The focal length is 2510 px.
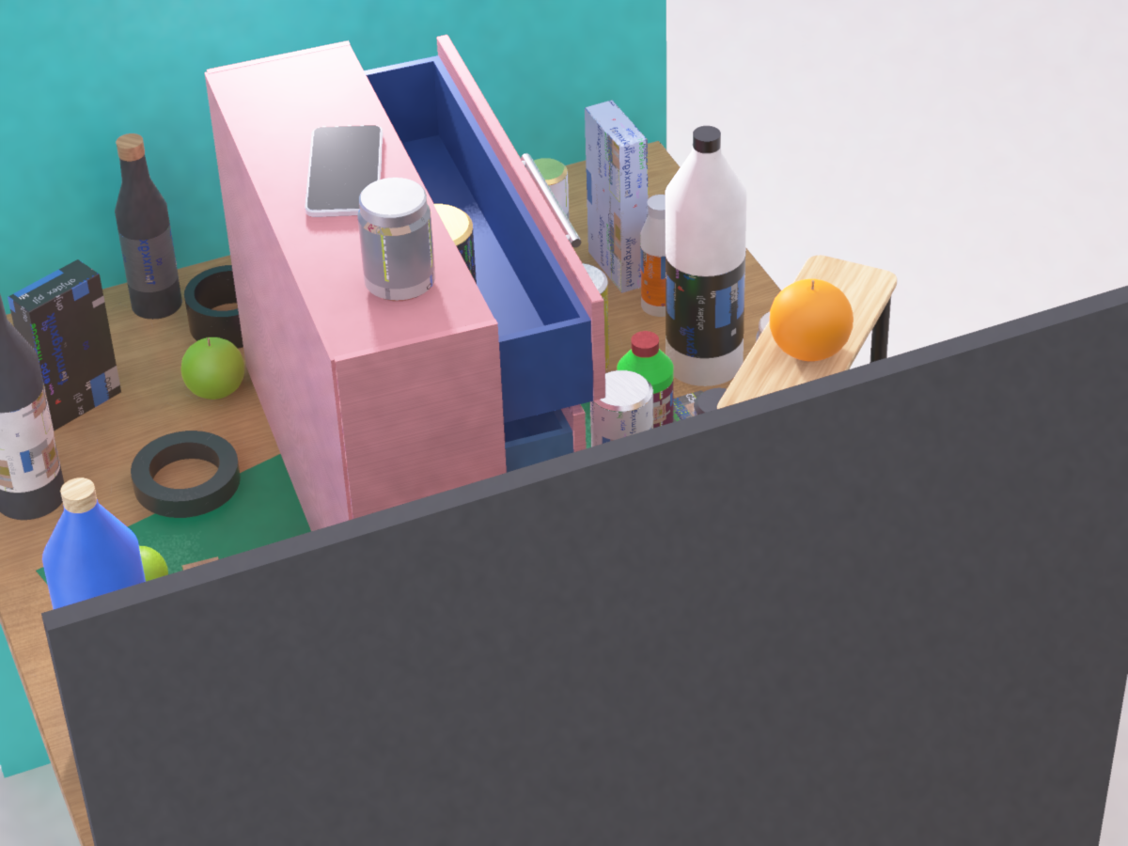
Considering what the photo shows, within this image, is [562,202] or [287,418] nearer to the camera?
[287,418]

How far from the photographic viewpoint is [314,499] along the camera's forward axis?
2.58 metres

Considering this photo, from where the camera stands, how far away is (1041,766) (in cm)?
247.2

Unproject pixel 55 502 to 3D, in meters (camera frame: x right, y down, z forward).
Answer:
(-0.545, 0.085, 2.696)

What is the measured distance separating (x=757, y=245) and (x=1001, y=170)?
0.49 m

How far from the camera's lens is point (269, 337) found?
2620mm

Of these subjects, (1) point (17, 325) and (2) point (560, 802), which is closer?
(2) point (560, 802)

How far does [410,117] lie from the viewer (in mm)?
2717

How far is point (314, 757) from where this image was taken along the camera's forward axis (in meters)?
2.04

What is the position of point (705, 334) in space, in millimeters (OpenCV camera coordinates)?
(156, -98, 2778)

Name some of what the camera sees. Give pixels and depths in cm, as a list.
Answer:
- bottle [705, 265]: 271.7 cm
- box [69, 339]: 275.0 cm

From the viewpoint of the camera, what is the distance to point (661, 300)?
2.91 meters

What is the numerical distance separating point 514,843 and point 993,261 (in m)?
2.25

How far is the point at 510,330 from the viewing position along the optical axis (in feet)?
8.13

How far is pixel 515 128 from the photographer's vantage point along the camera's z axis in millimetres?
3098

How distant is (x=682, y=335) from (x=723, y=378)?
0.248ft

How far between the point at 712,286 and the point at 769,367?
34.6 centimetres
